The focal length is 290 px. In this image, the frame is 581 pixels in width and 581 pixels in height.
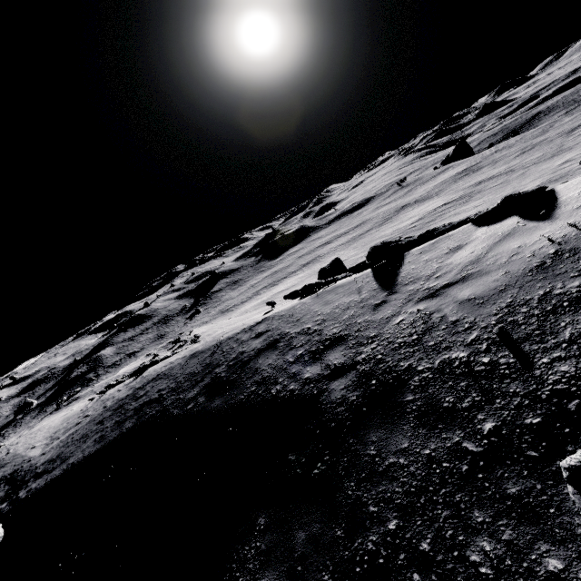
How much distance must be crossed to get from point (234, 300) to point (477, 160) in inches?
2987

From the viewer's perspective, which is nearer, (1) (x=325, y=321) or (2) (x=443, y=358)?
(2) (x=443, y=358)

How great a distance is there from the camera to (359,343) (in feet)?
18.5

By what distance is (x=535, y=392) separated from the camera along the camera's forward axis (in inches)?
113

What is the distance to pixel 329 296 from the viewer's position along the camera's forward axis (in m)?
8.48

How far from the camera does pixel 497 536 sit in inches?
89.6

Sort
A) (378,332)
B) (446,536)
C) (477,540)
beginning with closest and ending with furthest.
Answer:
(477,540) < (446,536) < (378,332)

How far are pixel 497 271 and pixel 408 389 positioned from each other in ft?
8.11

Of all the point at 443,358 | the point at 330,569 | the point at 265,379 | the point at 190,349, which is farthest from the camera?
the point at 190,349

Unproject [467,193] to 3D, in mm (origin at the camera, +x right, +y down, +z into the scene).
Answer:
(30562, -16734, 50281)

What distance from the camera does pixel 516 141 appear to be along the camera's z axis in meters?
73.6

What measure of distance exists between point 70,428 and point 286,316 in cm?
1441

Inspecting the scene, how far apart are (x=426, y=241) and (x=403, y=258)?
4.59 feet

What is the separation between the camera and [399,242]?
8.73 m

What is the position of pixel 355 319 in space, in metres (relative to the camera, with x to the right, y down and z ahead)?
(1.46, 0.64, 6.54)

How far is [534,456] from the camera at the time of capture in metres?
2.49

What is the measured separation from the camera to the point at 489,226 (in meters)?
6.59

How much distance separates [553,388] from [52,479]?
14.1m

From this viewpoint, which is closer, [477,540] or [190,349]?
[477,540]

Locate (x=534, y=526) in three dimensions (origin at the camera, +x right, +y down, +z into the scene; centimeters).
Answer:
(183, 177, 218)

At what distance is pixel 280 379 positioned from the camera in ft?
20.3

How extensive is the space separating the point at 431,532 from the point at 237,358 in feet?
21.3

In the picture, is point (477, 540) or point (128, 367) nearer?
point (477, 540)
